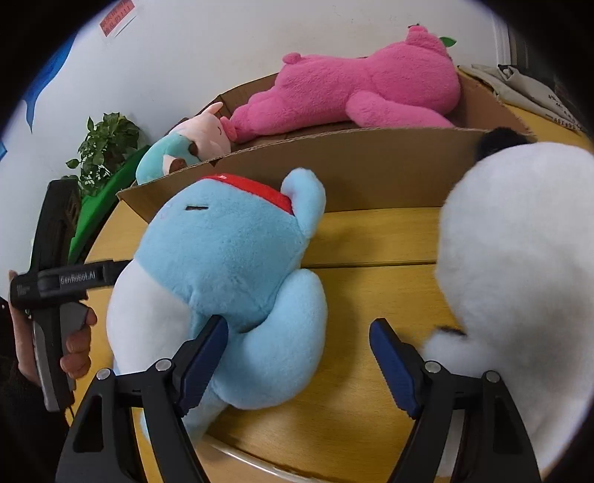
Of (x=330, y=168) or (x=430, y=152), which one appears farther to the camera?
(x=330, y=168)

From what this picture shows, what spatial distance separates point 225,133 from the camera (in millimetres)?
285

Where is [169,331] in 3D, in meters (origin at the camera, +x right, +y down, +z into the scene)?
(-0.065, 0.038, 0.096)

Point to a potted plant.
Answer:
[103, 148]

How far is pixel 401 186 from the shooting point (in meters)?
0.152

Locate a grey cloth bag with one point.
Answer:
(531, 89)

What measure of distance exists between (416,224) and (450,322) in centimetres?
8.1

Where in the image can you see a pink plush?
(371, 93)

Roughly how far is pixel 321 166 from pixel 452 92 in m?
0.198

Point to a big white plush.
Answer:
(520, 279)

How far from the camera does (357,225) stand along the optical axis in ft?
0.592

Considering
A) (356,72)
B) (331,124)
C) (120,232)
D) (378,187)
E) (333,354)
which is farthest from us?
(120,232)

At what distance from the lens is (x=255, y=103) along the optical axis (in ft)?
0.890

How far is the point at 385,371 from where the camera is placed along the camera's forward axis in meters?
0.086

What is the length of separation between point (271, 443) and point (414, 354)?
0.351ft

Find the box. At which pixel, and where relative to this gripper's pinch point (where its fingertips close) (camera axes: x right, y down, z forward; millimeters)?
(371, 167), offset (49, -97, 13)

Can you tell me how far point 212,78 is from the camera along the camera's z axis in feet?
2.034

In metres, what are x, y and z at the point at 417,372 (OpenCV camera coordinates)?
(0.043, 0.042, 0.066)

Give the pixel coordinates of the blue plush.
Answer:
[230, 260]

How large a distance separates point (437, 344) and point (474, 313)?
0.95 inches

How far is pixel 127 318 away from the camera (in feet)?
0.303

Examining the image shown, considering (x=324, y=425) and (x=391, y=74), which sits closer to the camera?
(x=324, y=425)

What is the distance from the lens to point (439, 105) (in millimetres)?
179
